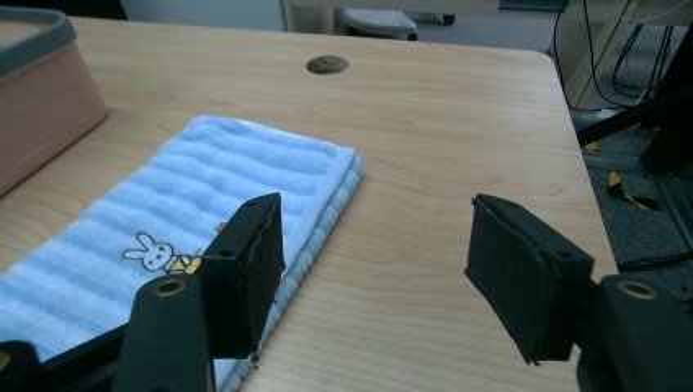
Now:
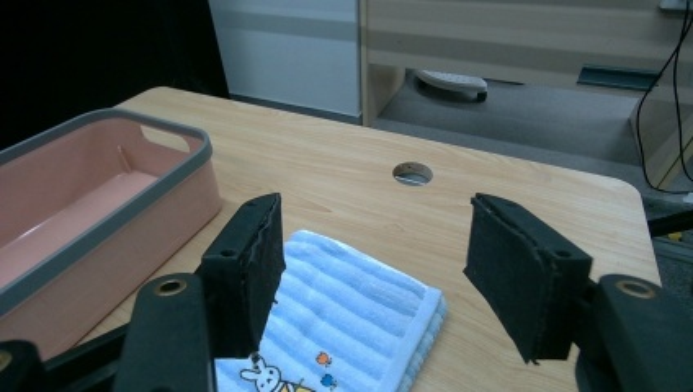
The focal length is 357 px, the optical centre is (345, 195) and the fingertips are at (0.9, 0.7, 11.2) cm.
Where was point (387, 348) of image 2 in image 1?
[297, 208]
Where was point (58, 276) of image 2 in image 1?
out of view
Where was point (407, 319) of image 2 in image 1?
[318, 177]
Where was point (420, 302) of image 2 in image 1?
[332, 161]
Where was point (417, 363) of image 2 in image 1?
[330, 216]
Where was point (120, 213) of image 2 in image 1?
out of view
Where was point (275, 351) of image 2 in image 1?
[166, 229]
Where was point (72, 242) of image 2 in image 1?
out of view
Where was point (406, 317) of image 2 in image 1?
[316, 176]
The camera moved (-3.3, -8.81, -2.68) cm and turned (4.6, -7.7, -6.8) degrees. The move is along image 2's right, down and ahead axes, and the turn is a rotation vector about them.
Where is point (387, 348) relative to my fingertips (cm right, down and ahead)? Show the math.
Match in image 1: (297, 208)
Lens distortion: small
Without the rotation = (297, 208) rotated by (-4.6, 7.7, 6.8) degrees = (342, 234)
Parallax in y = 234 - 348 = -114 px
Pixels from centre = 234 - 195 = 39 px
Depth = (focal length × move down - pixels from centre × move ahead) / parallax = (357 × (-8.81) - 39 × (-2.68)) / (-114) = (-3145.17 - (-104.52)) / (-114) = -3040.65 / (-114) = 26.7 cm
Right of the camera ≈ 3.2 cm
Down from the camera ≈ 11.6 cm
Offset = (right, down, depth) - fingertips = (3.2, 11.6, 26.7) - (0.9, 0.7, 11.2) = (2.3, 10.9, 15.5) cm
If I closed now, would that point be between the fingertips? no
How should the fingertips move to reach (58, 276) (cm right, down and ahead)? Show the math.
Match in image 1: out of view, so can't triangulate
Depth ≈ 24.9 cm
Right of the camera ≈ -20.3 cm
Down from the camera ≈ 5.7 cm
Offset = (right, down, depth) - fingertips = (-20.3, 5.7, 24.9) - (0.9, 0.7, 11.2) = (-21.2, 5.0, 13.7) cm
If I closed now, would that point be between the fingertips? no
